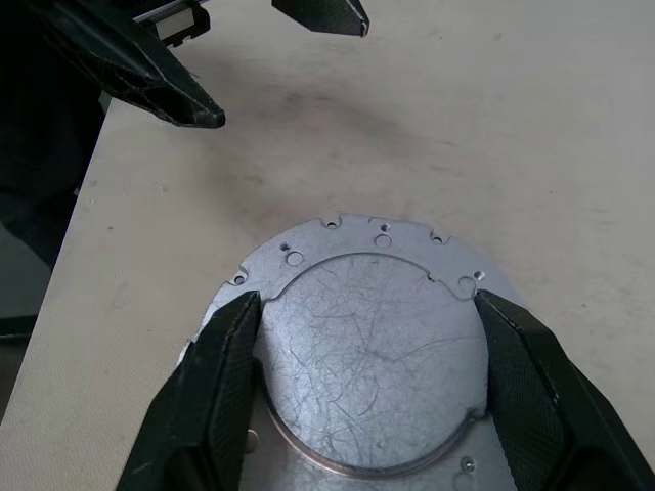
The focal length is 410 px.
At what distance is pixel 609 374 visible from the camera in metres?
0.134

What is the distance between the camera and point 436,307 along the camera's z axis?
0.102m

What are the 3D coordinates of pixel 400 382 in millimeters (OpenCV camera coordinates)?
(17, 31, 92)

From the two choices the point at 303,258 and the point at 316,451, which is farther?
the point at 303,258

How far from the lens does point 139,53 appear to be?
0.112 m

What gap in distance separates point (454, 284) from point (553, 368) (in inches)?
1.39

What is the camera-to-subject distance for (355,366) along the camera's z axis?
94mm

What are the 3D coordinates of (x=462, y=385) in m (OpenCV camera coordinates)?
(0.031, 0.032, 0.091)

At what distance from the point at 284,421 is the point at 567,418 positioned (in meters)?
0.054

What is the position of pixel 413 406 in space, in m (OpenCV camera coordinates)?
(0.020, 0.036, 0.089)

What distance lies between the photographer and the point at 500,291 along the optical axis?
10.6 centimetres

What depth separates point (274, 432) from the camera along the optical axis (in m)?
0.089

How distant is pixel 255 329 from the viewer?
0.326ft

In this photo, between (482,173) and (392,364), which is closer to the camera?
(392,364)

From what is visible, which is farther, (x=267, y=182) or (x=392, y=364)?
(x=267, y=182)

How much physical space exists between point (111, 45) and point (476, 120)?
0.603 ft

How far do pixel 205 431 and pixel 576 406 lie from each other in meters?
0.061

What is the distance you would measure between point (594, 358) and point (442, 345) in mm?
78

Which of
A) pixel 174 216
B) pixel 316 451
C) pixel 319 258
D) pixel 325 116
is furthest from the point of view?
pixel 325 116

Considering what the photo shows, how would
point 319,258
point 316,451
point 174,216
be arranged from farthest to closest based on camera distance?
point 174,216
point 319,258
point 316,451

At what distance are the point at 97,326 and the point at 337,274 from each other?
0.317 ft

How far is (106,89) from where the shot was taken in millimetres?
131

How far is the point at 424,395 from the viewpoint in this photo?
90 mm
